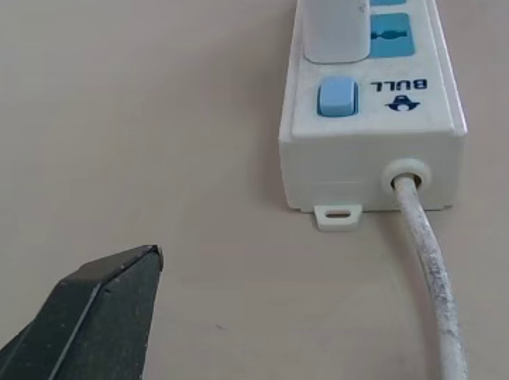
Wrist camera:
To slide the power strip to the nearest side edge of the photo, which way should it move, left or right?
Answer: right
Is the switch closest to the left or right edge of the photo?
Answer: right
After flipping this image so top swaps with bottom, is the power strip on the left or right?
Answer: right
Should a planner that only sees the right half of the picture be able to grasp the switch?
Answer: yes
